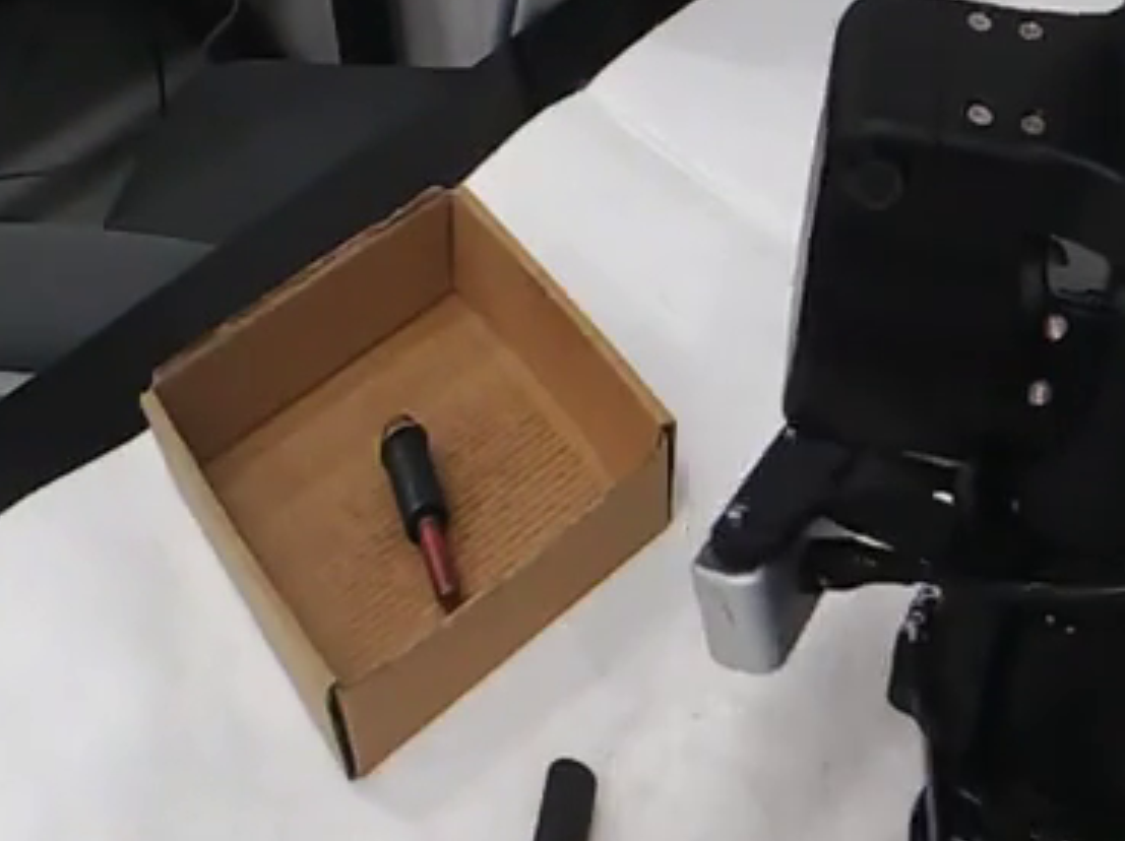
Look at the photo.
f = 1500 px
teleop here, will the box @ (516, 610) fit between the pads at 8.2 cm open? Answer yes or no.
no
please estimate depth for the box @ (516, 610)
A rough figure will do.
18 in
